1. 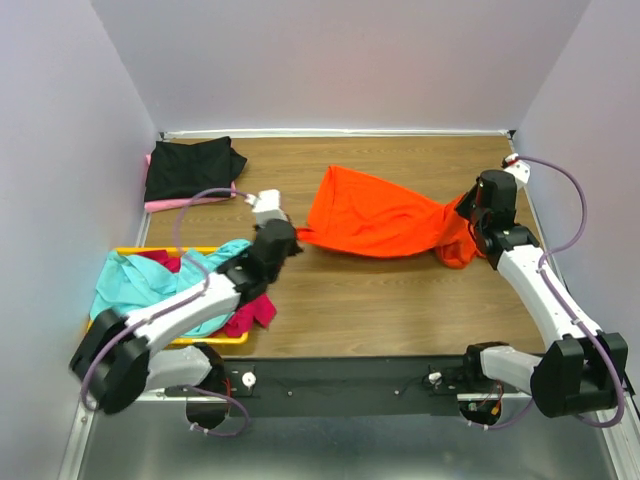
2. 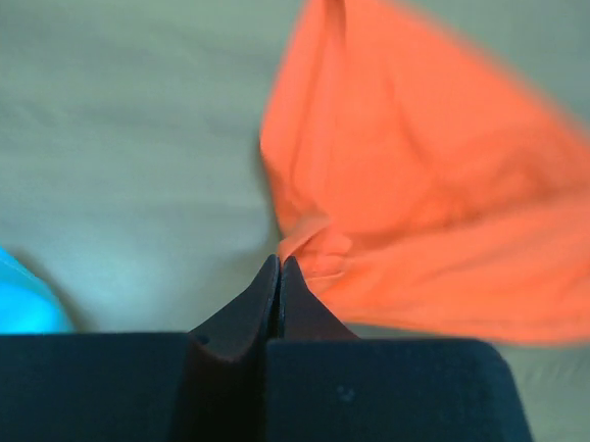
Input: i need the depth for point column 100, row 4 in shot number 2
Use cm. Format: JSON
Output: {"result_cm": 29.0}
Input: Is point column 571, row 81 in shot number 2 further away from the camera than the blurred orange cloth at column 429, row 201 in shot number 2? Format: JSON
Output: {"result": true}
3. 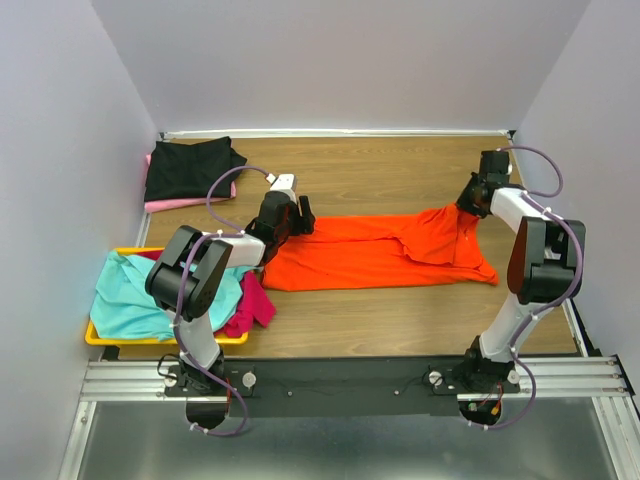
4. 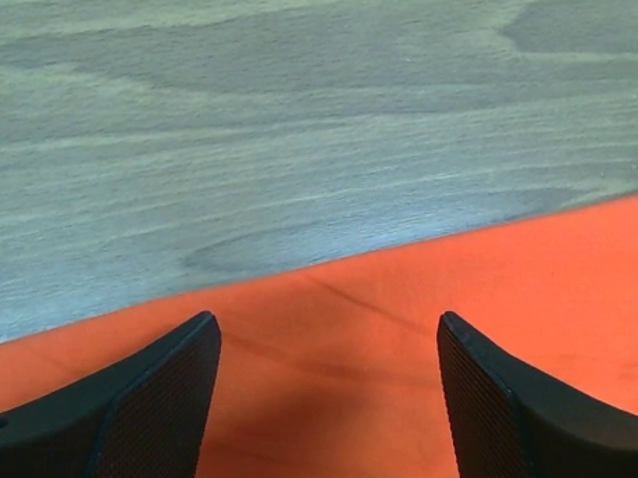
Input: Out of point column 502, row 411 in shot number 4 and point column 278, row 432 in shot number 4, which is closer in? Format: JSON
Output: {"result": "point column 502, row 411 in shot number 4"}
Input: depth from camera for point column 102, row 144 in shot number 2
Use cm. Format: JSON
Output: {"result_cm": 26.8}
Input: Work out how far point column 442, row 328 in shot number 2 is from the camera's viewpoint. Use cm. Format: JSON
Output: {"result_cm": 30.8}
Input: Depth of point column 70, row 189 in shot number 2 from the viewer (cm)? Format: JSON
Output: {"result_cm": 25.6}
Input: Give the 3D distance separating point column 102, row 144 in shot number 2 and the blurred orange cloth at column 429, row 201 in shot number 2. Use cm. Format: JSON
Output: {"result_cm": 25.6}
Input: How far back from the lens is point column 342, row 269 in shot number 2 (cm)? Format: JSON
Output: {"result_cm": 28.7}
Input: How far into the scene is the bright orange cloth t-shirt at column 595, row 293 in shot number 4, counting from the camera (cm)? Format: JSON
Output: {"result_cm": 20.3}
